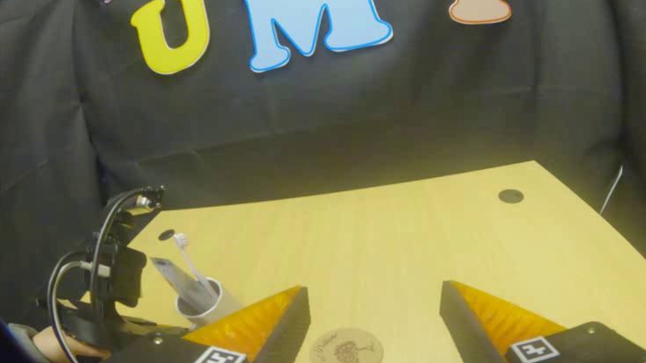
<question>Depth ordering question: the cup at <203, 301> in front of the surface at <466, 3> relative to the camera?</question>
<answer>Yes</answer>
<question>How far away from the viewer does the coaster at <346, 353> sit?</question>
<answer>26.7cm</answer>
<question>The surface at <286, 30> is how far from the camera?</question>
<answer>56.0cm</answer>
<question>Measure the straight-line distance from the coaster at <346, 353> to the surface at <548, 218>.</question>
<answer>40.4cm</answer>
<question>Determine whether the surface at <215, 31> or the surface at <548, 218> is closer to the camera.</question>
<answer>The surface at <548, 218></answer>
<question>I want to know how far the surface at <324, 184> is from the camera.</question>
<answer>72.0cm</answer>
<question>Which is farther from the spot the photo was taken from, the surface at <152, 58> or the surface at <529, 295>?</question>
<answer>The surface at <152, 58></answer>
